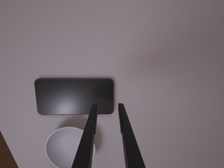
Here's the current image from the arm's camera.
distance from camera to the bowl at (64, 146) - 253 mm
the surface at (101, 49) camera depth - 225 mm
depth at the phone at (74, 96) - 231 mm
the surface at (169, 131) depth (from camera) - 257 mm
